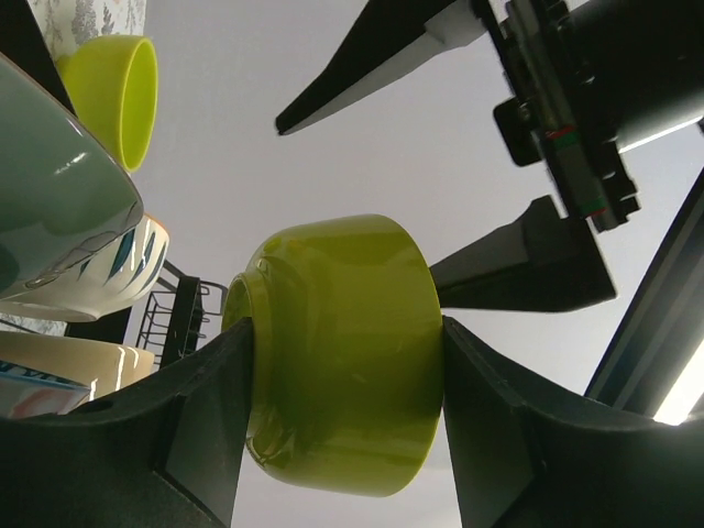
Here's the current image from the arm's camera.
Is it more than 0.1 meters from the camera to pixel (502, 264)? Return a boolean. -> true
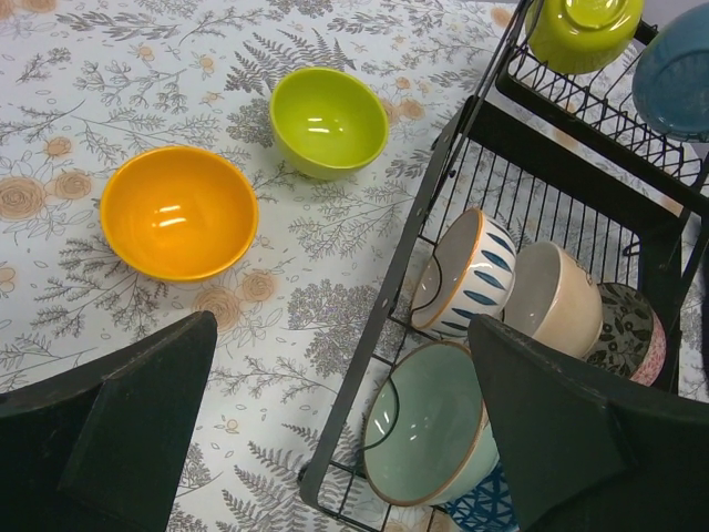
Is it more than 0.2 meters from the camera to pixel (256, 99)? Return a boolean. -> true
